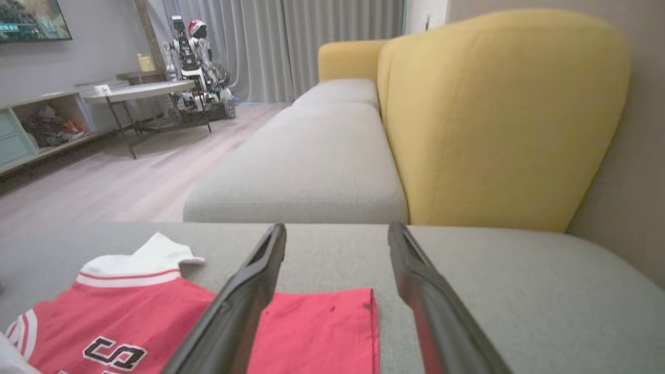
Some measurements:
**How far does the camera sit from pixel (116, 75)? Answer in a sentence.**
The camera is 8.4 feet from pixel (116, 75).

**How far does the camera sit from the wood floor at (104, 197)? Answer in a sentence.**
The camera is 4.7 feet from the wood floor at (104, 197).

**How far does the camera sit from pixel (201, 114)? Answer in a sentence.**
The camera is 8.8 feet from pixel (201, 114).

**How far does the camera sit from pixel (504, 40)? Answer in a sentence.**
The camera is 1.2 feet from pixel (504, 40).

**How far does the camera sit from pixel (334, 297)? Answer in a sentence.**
The camera is 0.9 feet from pixel (334, 297).

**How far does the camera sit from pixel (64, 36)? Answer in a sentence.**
The camera is 6.6 feet from pixel (64, 36).

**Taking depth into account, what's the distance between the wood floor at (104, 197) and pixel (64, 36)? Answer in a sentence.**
That's roughly 5.9 feet.

